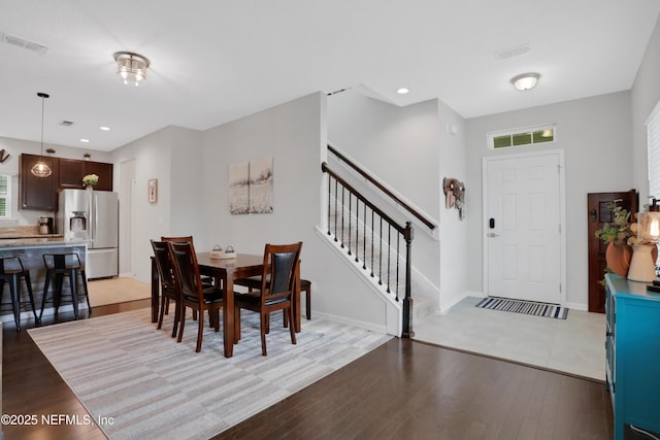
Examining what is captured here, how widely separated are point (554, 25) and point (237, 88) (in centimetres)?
329

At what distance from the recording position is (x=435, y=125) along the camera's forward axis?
4.54 meters

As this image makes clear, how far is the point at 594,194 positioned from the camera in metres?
4.43

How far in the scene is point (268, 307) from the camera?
3.09 meters

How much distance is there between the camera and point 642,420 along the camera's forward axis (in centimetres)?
178

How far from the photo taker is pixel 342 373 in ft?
8.70

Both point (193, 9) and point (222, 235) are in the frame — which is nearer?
point (193, 9)

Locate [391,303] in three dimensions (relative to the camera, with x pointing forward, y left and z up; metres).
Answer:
(3.56, -0.64, -0.87)

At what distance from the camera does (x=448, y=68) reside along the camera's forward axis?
3652 millimetres

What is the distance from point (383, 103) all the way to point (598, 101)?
9.12ft

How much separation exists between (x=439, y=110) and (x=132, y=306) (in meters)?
4.97

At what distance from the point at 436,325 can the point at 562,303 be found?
2124 mm

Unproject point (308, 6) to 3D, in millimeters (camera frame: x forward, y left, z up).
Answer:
(2604, 160, 1620)

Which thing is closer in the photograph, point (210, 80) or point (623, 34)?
point (623, 34)

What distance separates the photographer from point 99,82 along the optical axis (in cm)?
397

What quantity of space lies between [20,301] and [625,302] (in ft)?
18.4

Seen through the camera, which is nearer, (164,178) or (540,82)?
(540,82)

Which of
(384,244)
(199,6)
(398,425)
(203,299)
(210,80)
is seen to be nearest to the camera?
(398,425)

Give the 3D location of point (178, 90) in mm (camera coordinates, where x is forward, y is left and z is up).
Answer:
(4230, 1862, 1602)

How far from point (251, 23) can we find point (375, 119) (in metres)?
2.72

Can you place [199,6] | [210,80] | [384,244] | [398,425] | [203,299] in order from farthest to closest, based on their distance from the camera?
[384,244], [210,80], [203,299], [199,6], [398,425]

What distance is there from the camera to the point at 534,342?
11.0 ft

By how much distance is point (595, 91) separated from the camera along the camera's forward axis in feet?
14.1
